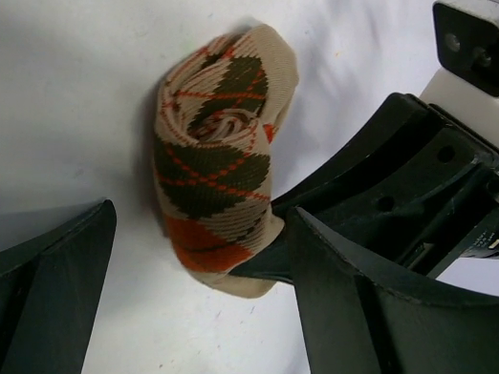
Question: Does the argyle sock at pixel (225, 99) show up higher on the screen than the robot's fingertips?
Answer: yes

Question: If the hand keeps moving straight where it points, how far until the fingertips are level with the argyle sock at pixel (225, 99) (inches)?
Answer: ~1.8 in

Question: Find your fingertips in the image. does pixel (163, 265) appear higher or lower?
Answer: lower

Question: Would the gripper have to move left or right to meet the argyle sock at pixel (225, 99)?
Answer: right

